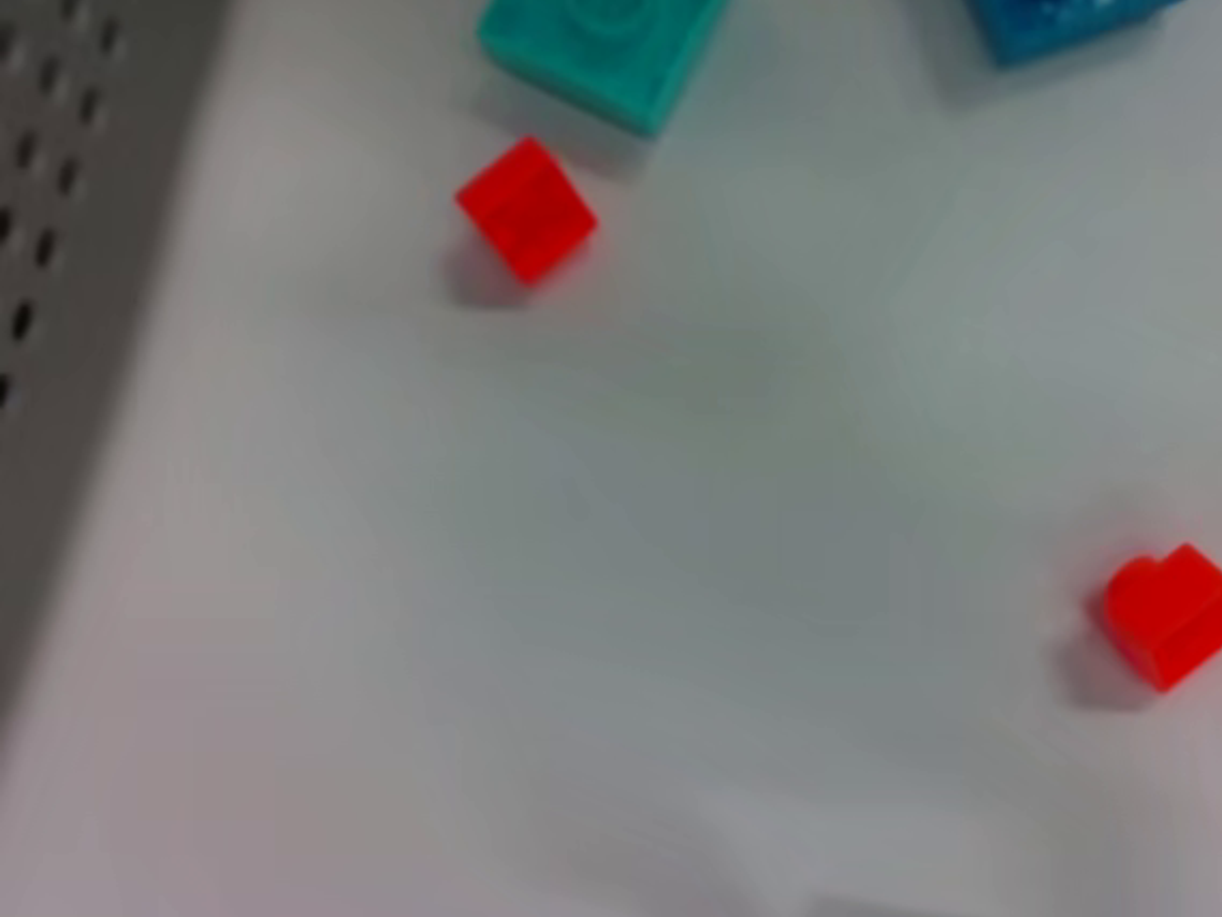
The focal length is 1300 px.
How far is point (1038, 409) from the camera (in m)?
0.204
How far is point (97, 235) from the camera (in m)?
0.188
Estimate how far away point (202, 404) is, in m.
0.212
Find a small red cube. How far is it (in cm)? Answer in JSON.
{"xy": [522, 202], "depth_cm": 20.0}
